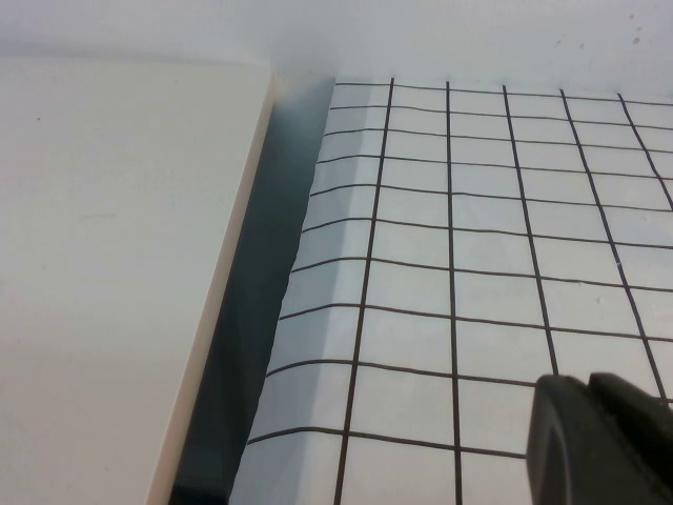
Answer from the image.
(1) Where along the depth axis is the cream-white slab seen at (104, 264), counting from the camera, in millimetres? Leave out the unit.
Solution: 393
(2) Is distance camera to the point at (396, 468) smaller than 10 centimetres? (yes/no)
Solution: No
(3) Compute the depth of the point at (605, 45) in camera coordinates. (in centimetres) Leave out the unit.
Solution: 58.8
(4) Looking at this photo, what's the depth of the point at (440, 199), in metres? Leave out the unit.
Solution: 0.480
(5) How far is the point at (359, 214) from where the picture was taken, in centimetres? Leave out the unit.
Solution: 46.1
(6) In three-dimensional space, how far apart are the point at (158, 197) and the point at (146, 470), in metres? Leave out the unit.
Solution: 0.214
